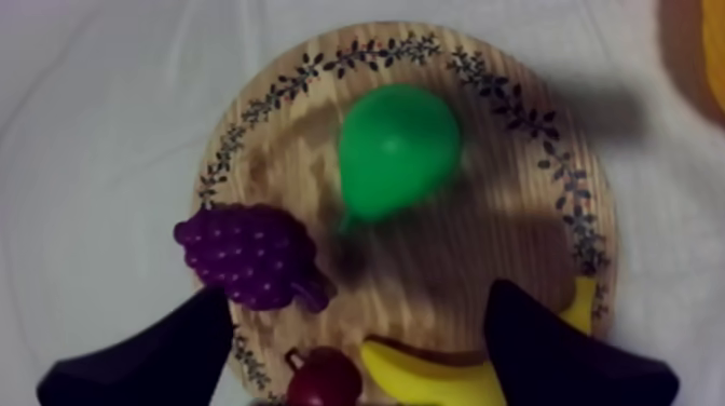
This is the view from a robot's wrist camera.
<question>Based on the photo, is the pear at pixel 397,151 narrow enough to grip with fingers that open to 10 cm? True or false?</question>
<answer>True</answer>
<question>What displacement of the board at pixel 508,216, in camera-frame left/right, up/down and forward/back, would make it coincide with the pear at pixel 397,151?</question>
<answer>6.5 cm to the left, 3.2 cm up, 3.1 cm back</answer>
